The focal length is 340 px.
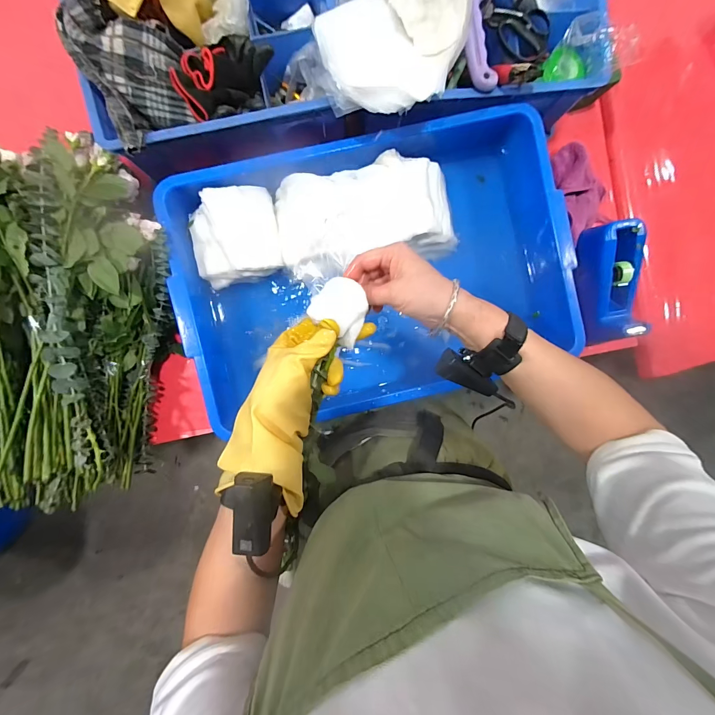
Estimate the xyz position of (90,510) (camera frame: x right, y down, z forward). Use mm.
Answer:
(-1118, 641, 1426)

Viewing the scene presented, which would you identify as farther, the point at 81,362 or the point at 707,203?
the point at 707,203

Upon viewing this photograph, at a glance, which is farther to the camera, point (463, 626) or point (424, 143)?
point (424, 143)

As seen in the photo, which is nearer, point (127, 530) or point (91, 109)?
point (91, 109)

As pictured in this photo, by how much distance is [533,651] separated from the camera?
0.606ft

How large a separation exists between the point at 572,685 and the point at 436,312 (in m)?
0.27

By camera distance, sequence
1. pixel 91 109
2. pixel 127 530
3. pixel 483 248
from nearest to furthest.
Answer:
pixel 91 109 → pixel 483 248 → pixel 127 530

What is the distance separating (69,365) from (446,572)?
0.53 metres

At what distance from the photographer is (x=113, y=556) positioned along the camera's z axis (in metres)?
1.47

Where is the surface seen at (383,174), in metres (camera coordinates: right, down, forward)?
(0.042, -0.285, 0.524)

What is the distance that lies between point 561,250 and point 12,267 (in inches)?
30.50

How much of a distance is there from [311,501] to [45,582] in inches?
68.38

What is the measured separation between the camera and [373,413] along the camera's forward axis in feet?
2.00

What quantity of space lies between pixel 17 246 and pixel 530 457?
1.56m

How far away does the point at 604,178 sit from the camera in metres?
0.64

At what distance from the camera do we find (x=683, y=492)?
0.24 meters

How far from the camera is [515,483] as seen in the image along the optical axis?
55.31 inches

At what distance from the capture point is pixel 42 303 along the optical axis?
470 millimetres

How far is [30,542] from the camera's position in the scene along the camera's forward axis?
135.7 cm

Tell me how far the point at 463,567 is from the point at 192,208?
1.904 ft

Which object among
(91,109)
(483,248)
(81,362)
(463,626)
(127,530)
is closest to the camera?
(463,626)

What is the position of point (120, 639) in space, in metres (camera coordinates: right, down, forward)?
(-1.009, 1.199, 1.446)

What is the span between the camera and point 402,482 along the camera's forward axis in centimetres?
34.1
